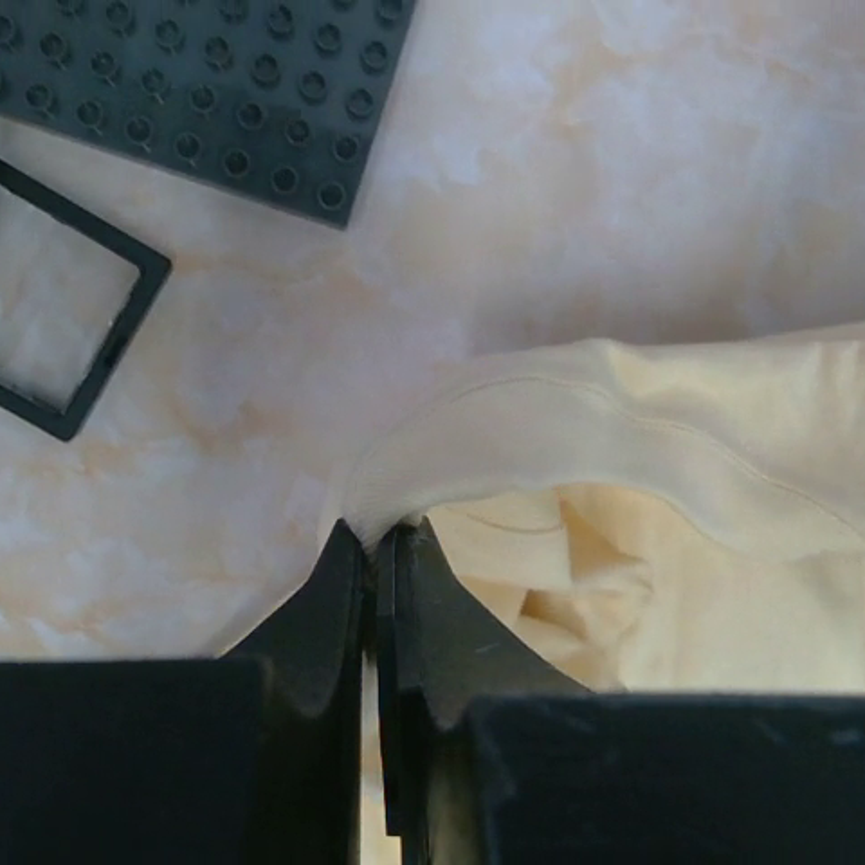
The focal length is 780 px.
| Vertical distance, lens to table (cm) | 27.4 |
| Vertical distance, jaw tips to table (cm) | 12.8 |
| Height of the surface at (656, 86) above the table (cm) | 0.0 |
